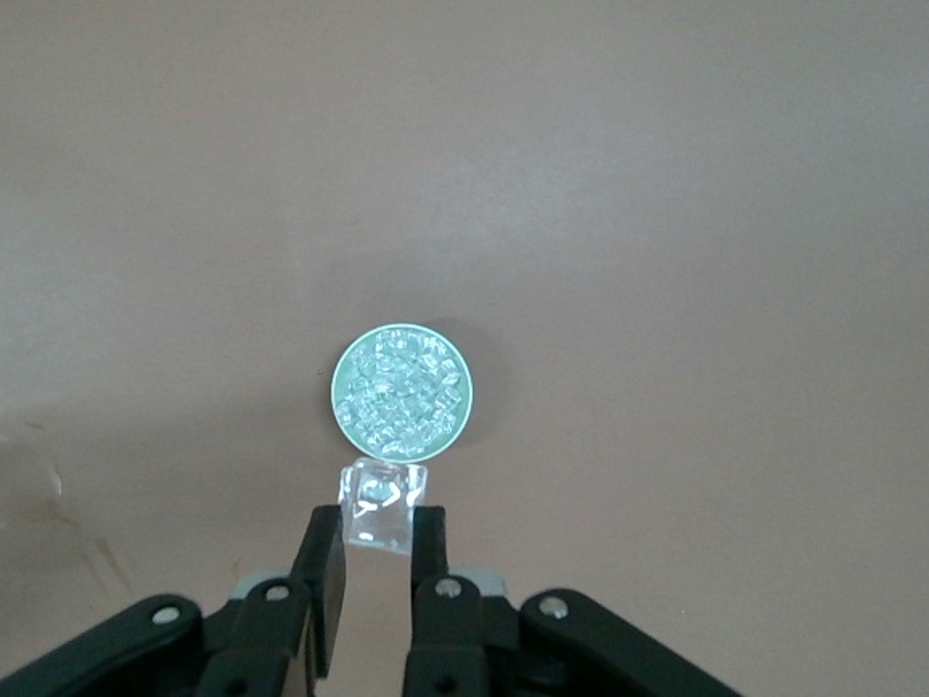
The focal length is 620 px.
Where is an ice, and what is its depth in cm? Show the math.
Position in the image: (380, 492)
Opposite edges: (374, 546), (386, 462)
Span in the image = √((386 − 374)² + (546 − 462)²) = 85 px
Actual span ≈ 2.4 cm
Distance from the camera = focal length × actual span ÷ span in the image = 620 × 2.4 ÷ 85 = 17.5 cm
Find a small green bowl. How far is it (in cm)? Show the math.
Position in the image: (347, 371)
Opposite edges: (331, 393), (471, 393)
Span in the image = 471 − 331 = 140 px
Actual span ≈ 13.4 cm
Distance from the camera = focal length × actual span ÷ span in the image = 620 × 13.4 ÷ 140 = 59.3 cm
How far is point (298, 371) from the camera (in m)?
0.644
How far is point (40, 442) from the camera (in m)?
0.653
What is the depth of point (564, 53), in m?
0.621
